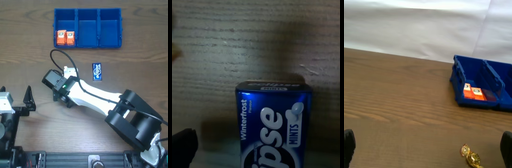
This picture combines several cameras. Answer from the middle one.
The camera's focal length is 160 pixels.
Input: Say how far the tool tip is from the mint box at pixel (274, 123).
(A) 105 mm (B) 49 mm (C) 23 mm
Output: (C) 23 mm
